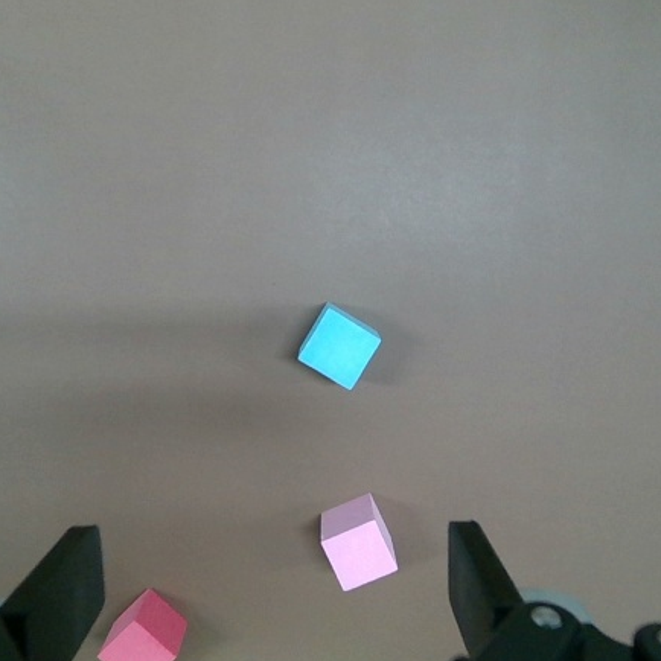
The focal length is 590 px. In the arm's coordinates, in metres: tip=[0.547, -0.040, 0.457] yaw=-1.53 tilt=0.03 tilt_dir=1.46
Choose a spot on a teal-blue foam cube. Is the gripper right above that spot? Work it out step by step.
Teal-blue foam cube: pixel (340, 344)
Spot straight below the gripper: (313, 331)
Error right in the picture: about 0.024 m
Error up in the picture: about -0.013 m
Picture right, in the arm's axes = (cos(yaw), sin(yaw)) = (cos(-1.53), sin(-1.53)) = (0.041, -0.999)
Picture up, in the arm's axes = (-sin(yaw), cos(yaw)) = (0.999, 0.041)
Move = error right * picture right + error up * picture up = 0.024 * (0.041, -0.999) + (-0.013) * (0.999, 0.041) = (-0.012, -0.025) m
Target = tip + move = (0.547, -0.040) + (-0.012, -0.025) = (0.535, -0.065) m
Length of the move = sqrt((-0.012)^2 + (-0.025)^2) = 0.028 m
Lined up (within 0.02 m)? 0.028 >= 0.02, so no
